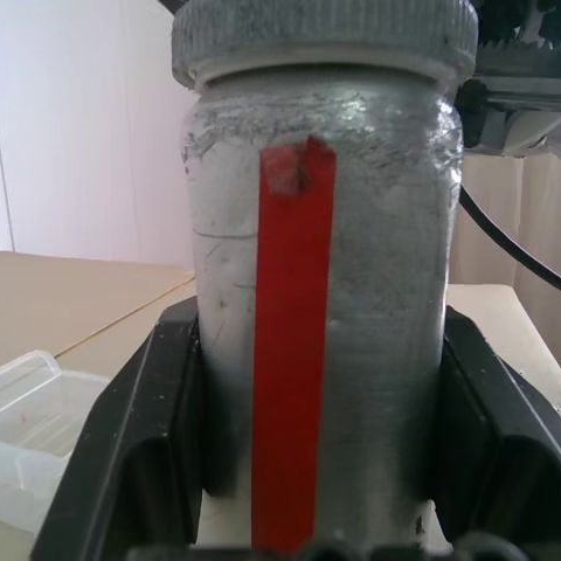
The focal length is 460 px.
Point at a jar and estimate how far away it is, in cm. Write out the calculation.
Pixel: (320, 316)
Edges: (196, 275), (447, 275)
Apparent span = 447 - 196 = 251 px
Actual span ≈ 3.6 cm
Depth = focal length * actual span / apparent span = 460 * 3.6 / 251 = 6.6 cm
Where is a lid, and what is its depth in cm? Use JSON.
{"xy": [325, 39], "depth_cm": 5.5}
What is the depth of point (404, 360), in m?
0.064
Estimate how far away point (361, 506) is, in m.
0.068
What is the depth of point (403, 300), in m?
0.062
